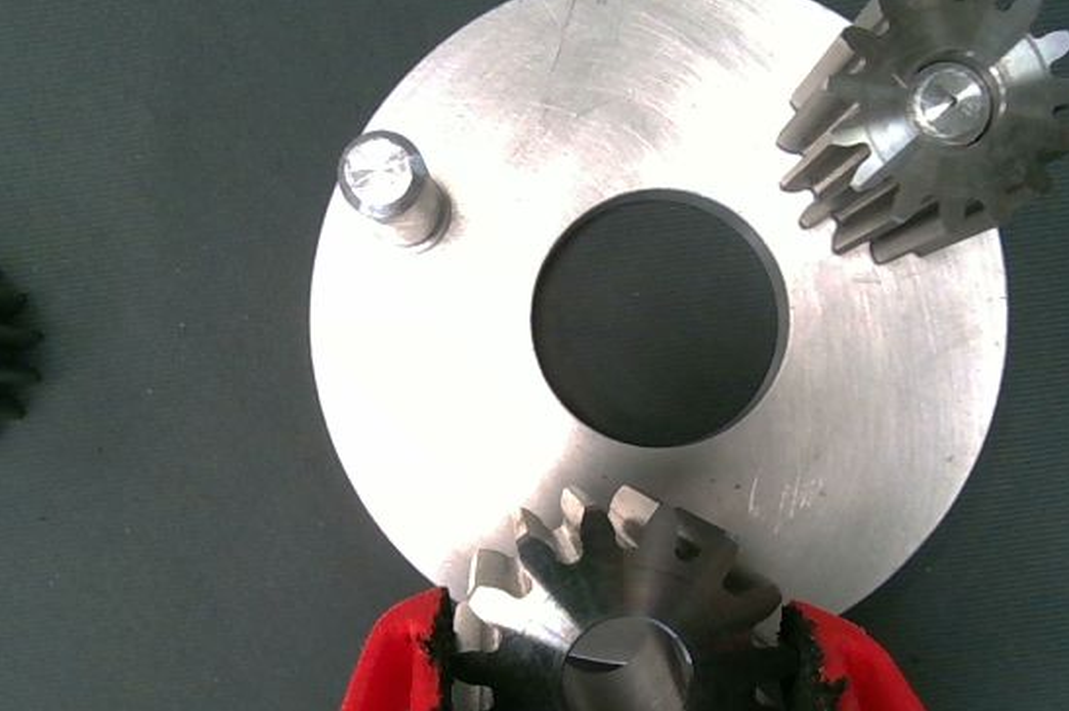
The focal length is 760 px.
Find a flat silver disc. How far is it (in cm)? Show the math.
Position in the image: (880, 434)
Edge pixels: (315, 265), (1006, 301)
Size in the image = √((1006 - 315)² + (301 - 265)²) = 692 px
True size ≈ 13.4 cm
Depth = focal length · true size / size in the image = 760 · 13.4 / 692 = 14.7 cm
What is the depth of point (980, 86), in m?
0.12
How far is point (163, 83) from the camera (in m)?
0.15
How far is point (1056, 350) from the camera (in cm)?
15.3
